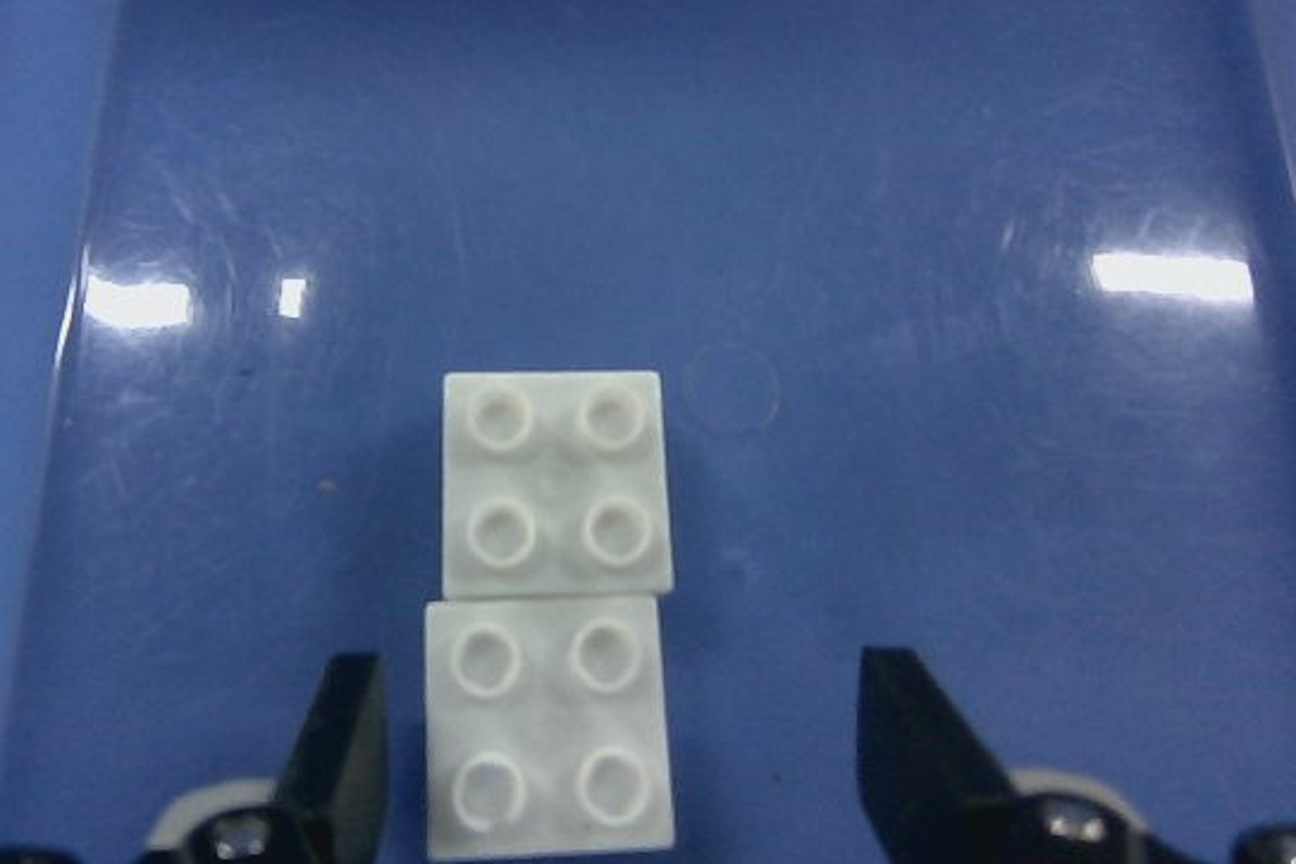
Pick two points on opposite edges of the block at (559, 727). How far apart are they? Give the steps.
Actual size ≈ 3.1 cm
Edges: (427, 731), (663, 724)
Apparent size = √((663 − 427)² + (731 − 724)²) = 236 px
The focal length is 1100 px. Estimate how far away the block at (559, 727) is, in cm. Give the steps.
Depth = focal length × actual size / apparent size = 1100 × 3.1 / 236 = 14.4 cm
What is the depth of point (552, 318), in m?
0.184
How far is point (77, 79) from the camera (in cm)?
19.0
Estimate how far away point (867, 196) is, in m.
0.196
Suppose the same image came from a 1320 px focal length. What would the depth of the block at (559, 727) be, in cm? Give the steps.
Depth = focal length × actual size / apparent size = 1320 × 3.1 / 236 = 17.3 cm
